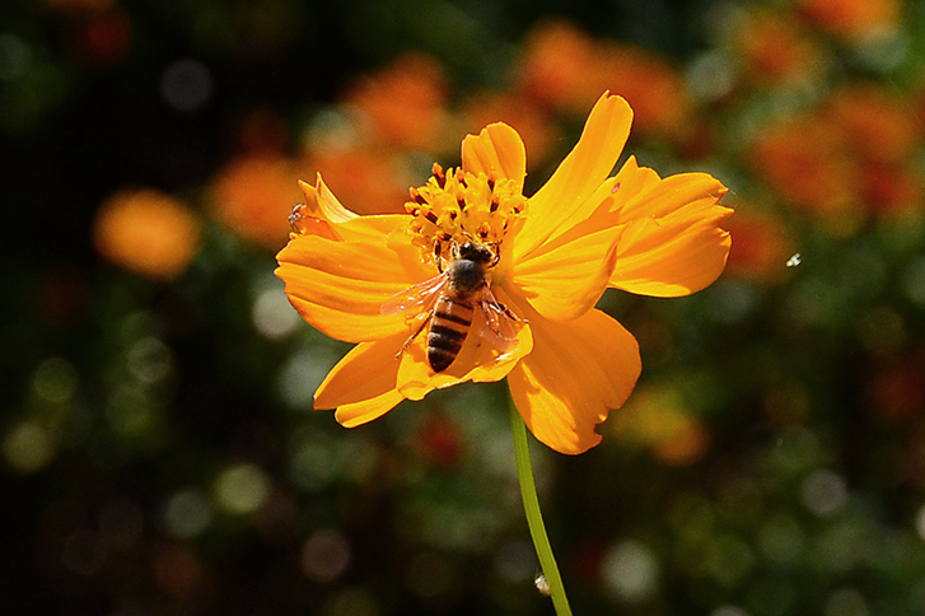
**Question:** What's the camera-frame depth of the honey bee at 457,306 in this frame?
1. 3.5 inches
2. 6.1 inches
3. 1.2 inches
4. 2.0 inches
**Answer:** 2.

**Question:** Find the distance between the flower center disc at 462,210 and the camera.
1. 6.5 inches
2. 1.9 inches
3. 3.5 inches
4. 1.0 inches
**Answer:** 1.

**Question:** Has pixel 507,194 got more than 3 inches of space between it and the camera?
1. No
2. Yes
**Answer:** 2.

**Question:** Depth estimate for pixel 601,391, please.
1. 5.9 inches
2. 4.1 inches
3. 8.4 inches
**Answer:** 1.

